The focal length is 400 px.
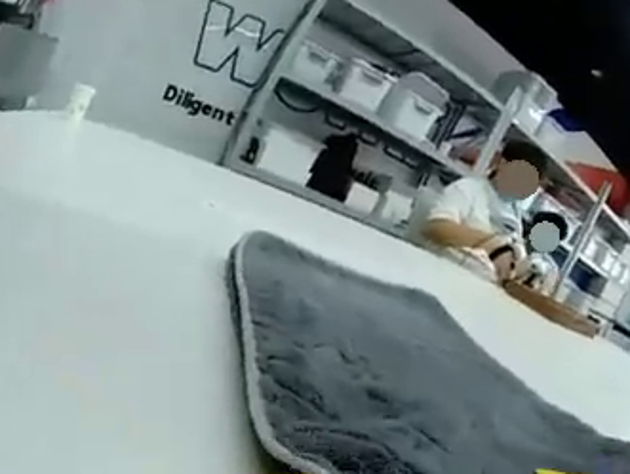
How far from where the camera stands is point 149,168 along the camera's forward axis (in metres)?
0.632

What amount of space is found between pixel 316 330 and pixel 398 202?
8.945ft

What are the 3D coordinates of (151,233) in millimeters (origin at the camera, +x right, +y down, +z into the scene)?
(-146, -8, 338)

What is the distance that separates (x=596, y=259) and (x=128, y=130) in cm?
425.3

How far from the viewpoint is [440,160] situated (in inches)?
99.90

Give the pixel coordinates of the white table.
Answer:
(12,337)

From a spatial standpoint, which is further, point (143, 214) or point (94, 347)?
point (143, 214)

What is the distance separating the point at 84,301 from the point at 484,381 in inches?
10.55

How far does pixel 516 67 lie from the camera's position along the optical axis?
10.540ft

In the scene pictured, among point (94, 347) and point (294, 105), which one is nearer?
point (94, 347)

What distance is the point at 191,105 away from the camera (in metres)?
2.594

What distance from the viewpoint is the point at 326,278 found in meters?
0.363

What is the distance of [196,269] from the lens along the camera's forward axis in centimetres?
30.4

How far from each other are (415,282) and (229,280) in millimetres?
422

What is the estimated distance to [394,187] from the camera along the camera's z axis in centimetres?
291.9

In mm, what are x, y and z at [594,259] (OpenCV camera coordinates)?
(2740, 148, 3296)

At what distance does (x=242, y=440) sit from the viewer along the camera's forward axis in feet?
0.470

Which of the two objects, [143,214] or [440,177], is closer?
[143,214]

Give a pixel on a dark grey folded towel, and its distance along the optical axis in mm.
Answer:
(374, 387), 193 mm
